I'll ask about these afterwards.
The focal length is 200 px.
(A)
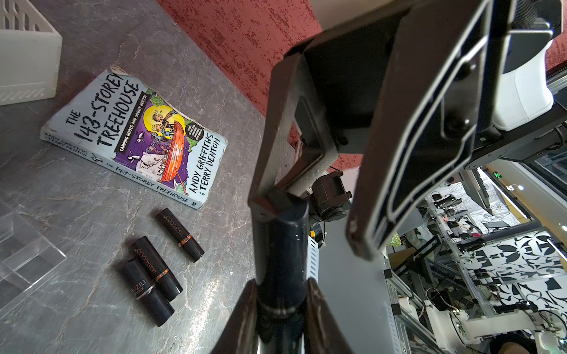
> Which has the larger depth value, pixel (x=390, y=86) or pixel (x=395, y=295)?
Looks like pixel (x=395, y=295).
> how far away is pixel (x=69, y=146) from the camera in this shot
That's 23.4cm.
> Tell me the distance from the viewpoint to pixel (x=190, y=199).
That's 30.5cm.
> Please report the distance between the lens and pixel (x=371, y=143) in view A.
Its depth is about 6.2cm.
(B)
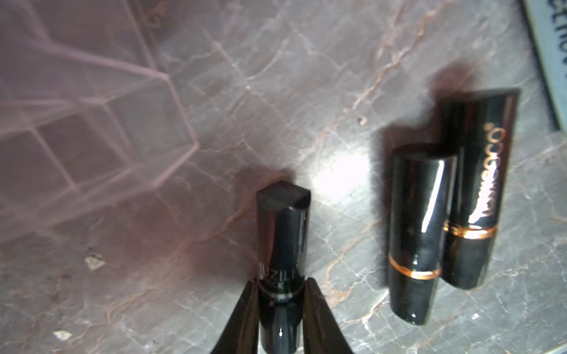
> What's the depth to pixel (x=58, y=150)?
About 7.0cm.
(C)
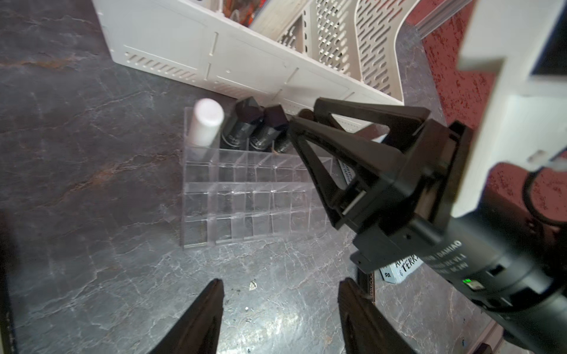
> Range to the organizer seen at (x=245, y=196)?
Close to 22.2cm.
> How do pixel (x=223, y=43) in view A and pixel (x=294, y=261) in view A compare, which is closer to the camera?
The closer one is pixel (x=294, y=261) in view A.
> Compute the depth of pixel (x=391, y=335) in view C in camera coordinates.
About 6.2cm from the camera.
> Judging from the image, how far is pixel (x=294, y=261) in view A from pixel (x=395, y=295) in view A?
It's about 87.4cm.
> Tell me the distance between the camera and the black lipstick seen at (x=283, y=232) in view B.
7.1cm.
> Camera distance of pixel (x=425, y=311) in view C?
Looks like 33.6cm.
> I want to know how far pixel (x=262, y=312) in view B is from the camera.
Roughly 8.4cm from the viewpoint.
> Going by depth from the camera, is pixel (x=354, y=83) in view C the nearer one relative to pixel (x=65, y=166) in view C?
No.
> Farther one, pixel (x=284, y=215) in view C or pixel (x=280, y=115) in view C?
Pixel (x=284, y=215) in view C is the farther one.
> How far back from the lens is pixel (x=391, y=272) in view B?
Somewhere near 9.1cm.
